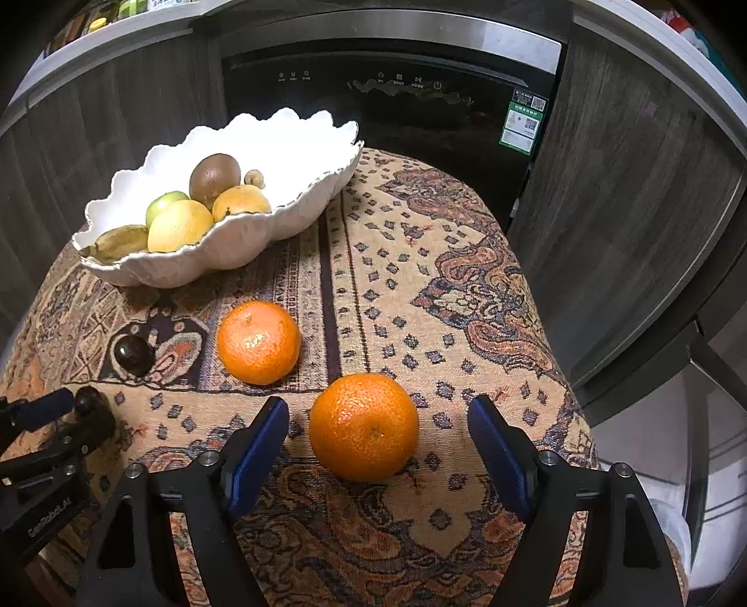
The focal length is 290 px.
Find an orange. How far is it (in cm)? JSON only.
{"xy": [364, 427], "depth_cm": 10.5}
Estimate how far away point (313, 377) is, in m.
0.16
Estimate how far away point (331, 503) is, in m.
0.12
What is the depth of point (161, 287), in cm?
15.1
